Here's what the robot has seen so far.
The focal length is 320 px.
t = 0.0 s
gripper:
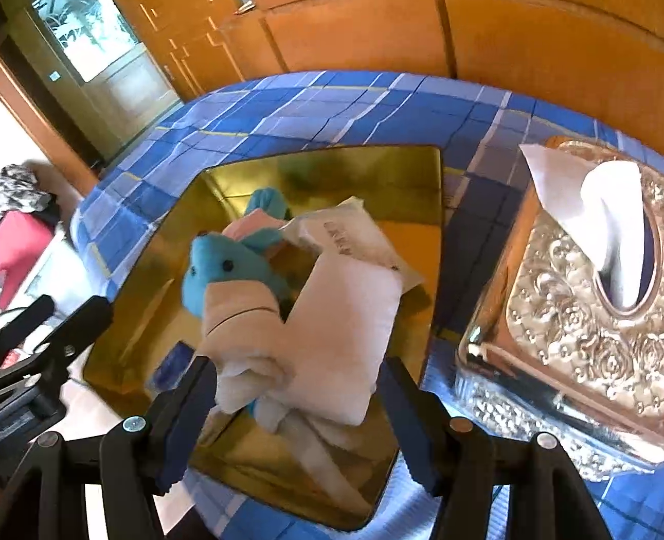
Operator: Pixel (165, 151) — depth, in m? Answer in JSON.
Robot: {"value_m": 0.562}
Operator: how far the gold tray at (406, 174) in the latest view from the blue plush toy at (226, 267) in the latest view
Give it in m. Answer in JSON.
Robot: {"value_m": 0.180}
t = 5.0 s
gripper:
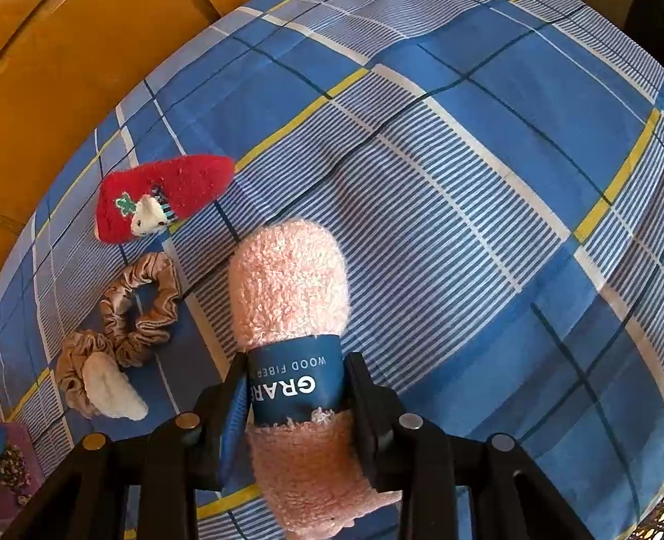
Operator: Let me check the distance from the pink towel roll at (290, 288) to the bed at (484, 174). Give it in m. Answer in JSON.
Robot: {"value_m": 0.109}
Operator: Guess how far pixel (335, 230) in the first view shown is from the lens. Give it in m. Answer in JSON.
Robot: {"value_m": 0.233}
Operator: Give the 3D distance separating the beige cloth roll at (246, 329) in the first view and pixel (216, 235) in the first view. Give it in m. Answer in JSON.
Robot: {"value_m": 0.094}
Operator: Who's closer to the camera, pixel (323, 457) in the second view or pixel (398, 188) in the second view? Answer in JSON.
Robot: {"value": "pixel (323, 457) in the second view"}
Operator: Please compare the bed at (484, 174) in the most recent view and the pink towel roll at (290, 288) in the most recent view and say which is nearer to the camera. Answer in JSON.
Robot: {"value": "pink towel roll"}
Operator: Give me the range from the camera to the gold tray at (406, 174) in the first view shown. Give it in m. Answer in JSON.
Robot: {"value_m": 0.279}
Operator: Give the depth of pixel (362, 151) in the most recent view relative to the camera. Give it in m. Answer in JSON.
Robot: {"value_m": 0.157}
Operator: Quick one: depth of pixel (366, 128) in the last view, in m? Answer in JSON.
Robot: {"value_m": 0.160}
